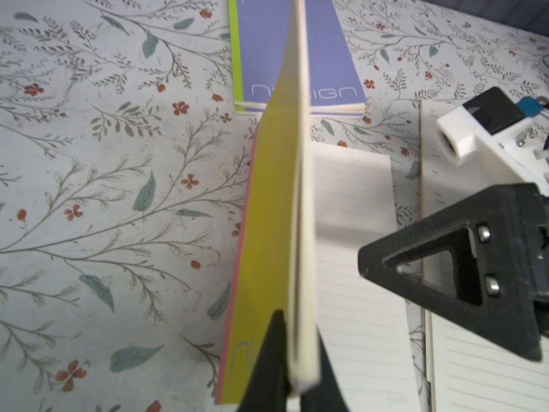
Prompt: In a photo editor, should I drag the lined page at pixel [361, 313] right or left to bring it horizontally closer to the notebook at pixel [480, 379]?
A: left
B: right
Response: B

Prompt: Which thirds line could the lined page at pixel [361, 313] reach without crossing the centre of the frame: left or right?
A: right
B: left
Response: A

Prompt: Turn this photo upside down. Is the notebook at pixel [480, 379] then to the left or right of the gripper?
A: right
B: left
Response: B

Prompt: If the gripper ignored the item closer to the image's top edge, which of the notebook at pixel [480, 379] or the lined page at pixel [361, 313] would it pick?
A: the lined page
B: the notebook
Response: B

